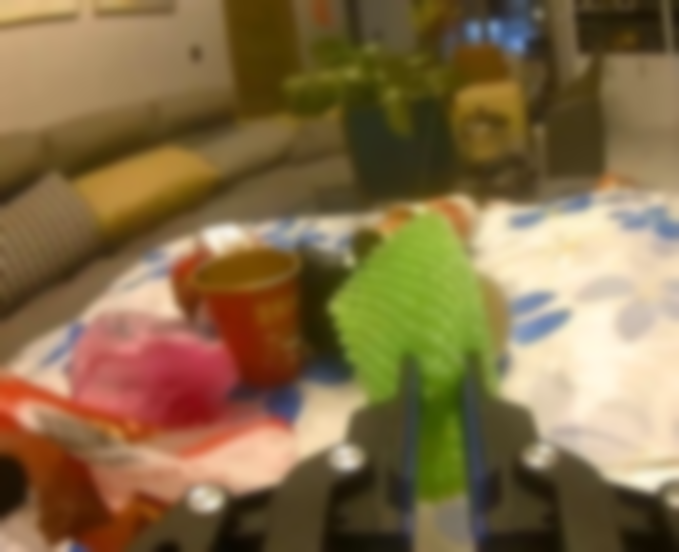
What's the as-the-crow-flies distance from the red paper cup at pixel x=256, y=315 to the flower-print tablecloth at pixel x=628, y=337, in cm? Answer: 23
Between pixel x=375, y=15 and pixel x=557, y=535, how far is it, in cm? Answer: 549
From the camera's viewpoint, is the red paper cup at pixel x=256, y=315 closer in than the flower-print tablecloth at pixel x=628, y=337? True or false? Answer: False.
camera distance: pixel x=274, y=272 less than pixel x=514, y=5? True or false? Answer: True.
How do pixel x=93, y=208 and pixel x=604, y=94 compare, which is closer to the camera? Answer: pixel x=93, y=208
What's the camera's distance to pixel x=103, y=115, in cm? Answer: 176
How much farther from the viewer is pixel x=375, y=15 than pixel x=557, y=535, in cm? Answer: 459
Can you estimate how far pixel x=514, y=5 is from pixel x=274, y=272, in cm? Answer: 495
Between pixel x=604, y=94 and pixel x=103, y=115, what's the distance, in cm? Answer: 442
